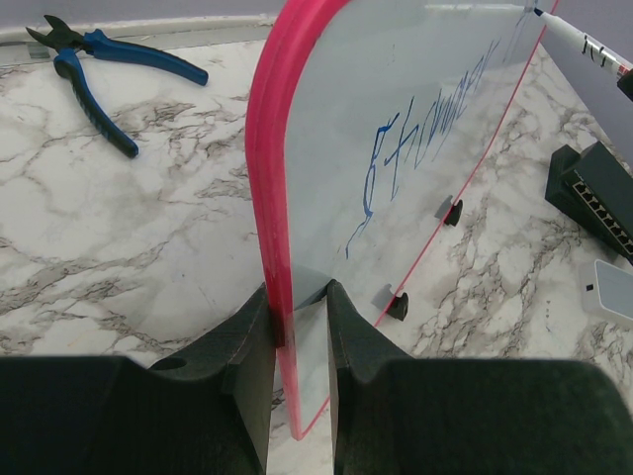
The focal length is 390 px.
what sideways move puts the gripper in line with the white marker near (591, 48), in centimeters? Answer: 18.5 centimetres right.
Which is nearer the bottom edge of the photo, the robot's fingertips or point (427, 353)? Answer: Point (427, 353).
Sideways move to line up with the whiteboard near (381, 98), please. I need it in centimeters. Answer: 2.3 centimetres right.
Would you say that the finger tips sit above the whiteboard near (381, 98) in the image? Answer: No.
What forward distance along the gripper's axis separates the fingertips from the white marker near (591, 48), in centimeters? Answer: 17.6 centimetres.
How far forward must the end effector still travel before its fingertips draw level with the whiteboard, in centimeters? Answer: 1.4 centimetres.
